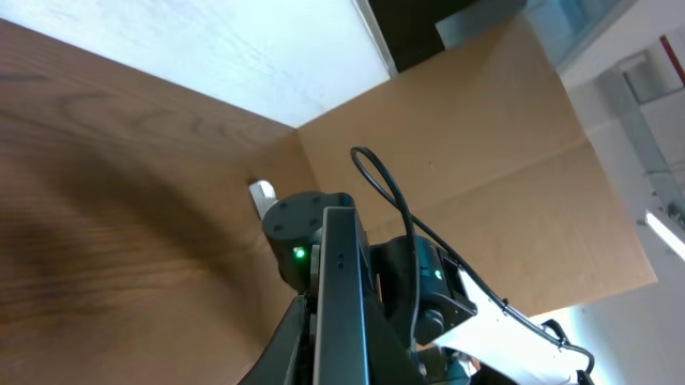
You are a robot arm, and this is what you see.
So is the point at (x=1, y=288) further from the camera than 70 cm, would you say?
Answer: Nope.
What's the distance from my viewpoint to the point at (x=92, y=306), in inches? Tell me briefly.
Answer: The point at (x=92, y=306) has a depth from the camera of 14.2 in.
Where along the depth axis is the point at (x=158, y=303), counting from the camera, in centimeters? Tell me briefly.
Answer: The camera sees the point at (x=158, y=303) at a depth of 43.4 cm.
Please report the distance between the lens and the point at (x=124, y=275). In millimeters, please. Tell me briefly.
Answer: The point at (x=124, y=275) sits 407 mm from the camera.
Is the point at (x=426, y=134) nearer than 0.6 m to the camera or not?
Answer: Nope.
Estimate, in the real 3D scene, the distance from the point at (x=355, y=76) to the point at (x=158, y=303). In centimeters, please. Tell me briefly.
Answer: The distance separating the point at (x=355, y=76) and the point at (x=158, y=303) is roughly 76.3 cm.
